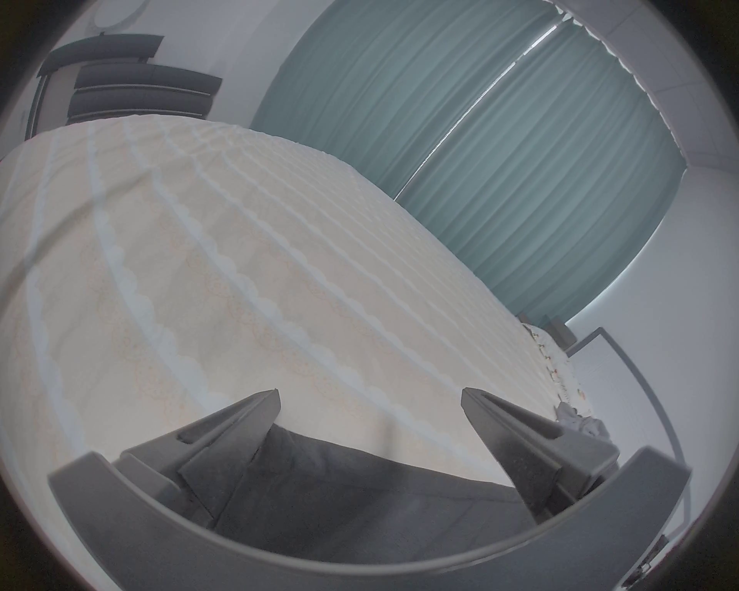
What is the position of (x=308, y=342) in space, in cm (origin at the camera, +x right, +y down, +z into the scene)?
(-4.8, 3.7, 15.4)

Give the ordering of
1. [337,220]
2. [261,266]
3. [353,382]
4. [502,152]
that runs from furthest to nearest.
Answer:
[502,152], [337,220], [261,266], [353,382]

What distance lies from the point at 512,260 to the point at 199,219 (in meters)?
1.647

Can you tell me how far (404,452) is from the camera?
13.2 cm

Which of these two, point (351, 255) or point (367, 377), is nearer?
point (367, 377)

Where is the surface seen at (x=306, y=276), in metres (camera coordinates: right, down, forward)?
(-0.065, -0.020, 0.203)

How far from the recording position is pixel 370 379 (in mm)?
165

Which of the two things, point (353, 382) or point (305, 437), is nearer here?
point (305, 437)

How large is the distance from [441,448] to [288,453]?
0.470 ft

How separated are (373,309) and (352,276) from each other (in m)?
0.053

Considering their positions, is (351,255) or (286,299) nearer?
(286,299)

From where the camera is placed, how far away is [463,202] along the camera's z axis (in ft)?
4.011

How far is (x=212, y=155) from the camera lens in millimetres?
243

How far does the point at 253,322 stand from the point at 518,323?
1.291 metres

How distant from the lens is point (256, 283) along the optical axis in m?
0.158

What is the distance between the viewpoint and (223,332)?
4.53 inches

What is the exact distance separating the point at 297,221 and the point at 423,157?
53.10 inches

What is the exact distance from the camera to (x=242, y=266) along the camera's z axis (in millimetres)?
159

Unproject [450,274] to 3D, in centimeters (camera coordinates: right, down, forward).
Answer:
(26.1, -6.6, 61.1)

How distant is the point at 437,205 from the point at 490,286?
28.43 inches

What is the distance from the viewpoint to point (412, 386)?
0.188 m

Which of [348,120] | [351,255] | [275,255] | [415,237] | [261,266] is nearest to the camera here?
[261,266]

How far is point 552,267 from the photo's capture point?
117.3 cm
